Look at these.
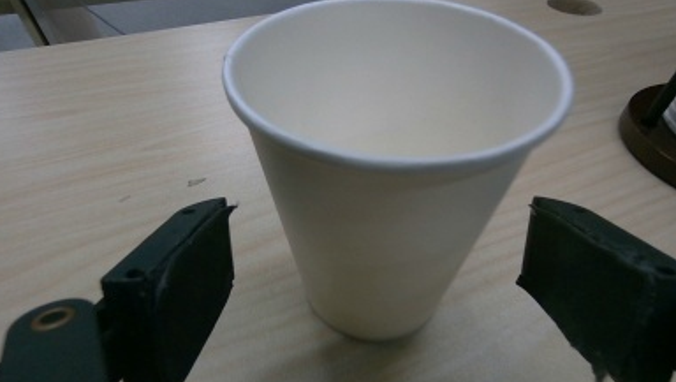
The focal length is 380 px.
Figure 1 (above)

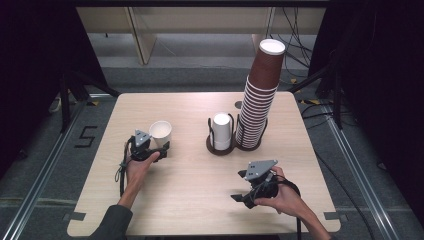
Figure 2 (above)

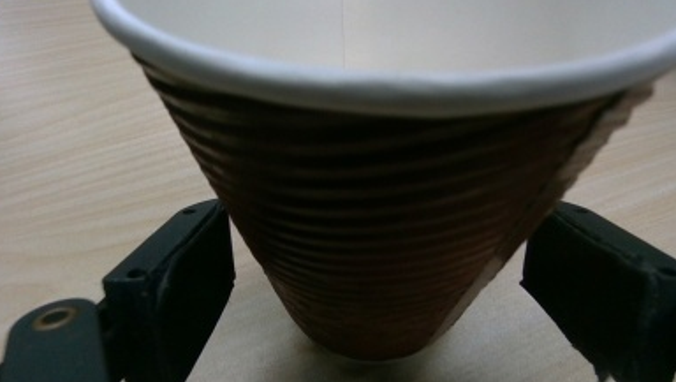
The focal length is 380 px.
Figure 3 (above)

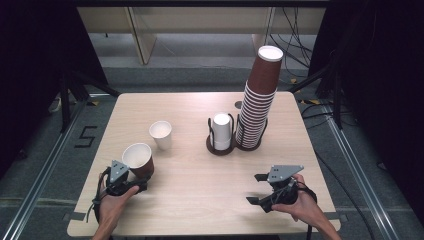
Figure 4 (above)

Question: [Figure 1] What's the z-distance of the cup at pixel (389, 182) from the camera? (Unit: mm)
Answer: 65 millimetres

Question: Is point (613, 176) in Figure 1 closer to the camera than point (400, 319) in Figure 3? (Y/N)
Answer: N

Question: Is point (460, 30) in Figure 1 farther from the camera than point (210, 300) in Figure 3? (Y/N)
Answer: Y

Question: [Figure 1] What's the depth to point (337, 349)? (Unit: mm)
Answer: 130 millimetres

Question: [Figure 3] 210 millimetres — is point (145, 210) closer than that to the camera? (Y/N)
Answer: Y

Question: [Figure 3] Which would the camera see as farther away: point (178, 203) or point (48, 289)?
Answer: Point (178, 203)

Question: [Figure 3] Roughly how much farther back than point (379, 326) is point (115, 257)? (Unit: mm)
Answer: 60 millimetres

